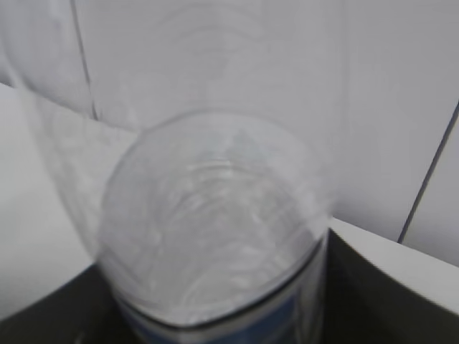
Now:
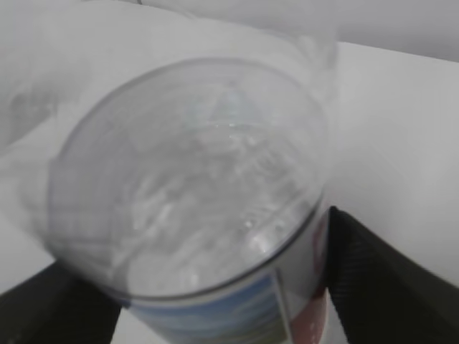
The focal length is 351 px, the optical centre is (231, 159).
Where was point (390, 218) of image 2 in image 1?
out of view
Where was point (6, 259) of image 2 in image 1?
out of view
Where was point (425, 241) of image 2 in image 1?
out of view
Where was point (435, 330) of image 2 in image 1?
on the gripper
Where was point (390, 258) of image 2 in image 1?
on the gripper
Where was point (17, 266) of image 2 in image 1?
out of view
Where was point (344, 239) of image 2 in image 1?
on the gripper
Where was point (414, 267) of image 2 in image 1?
on the gripper
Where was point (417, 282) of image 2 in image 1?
on the gripper
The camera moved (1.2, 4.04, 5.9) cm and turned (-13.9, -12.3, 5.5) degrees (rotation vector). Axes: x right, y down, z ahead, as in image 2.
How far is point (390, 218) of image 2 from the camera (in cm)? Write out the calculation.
In image 1: out of view, so can't triangulate
Depth by eye ≈ 19.1 cm
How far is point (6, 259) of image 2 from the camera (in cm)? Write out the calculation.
In image 1: out of view, so can't triangulate
Depth by eye ≈ 22.7 cm
